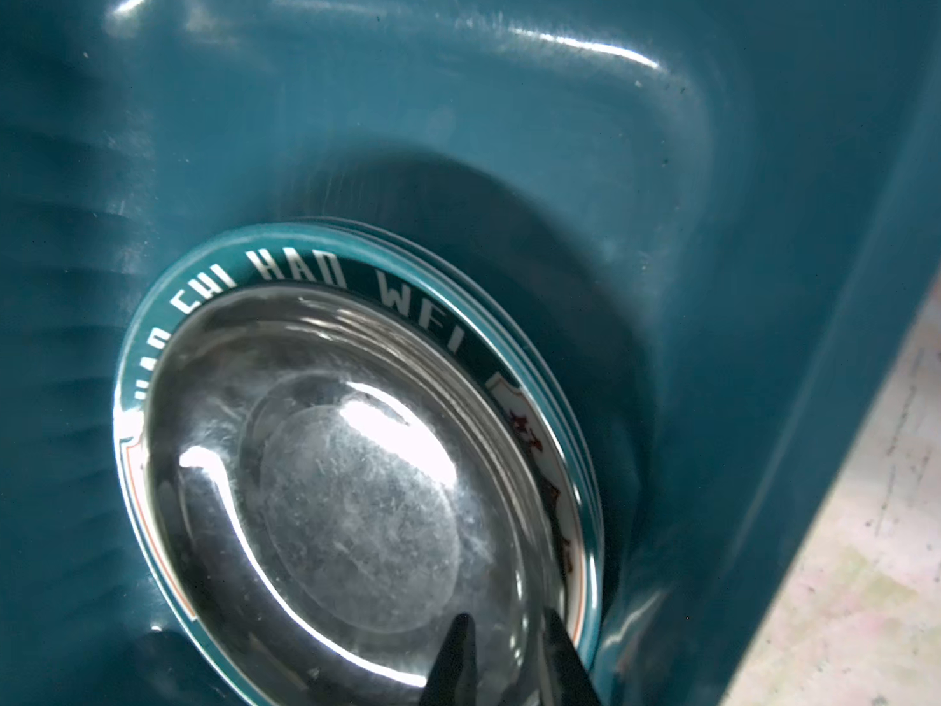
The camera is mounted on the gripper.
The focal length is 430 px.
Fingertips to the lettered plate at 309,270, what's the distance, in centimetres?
9.2 cm
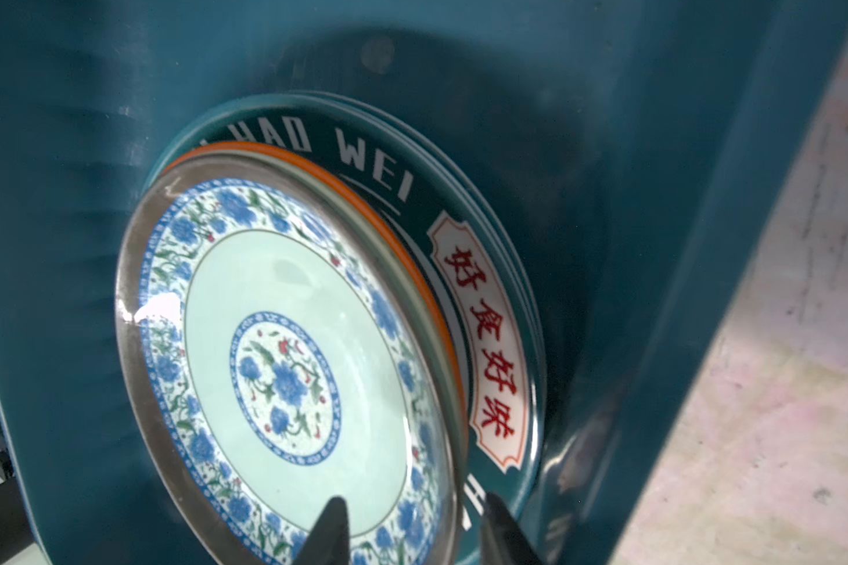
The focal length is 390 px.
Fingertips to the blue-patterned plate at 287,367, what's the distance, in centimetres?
6.2 cm
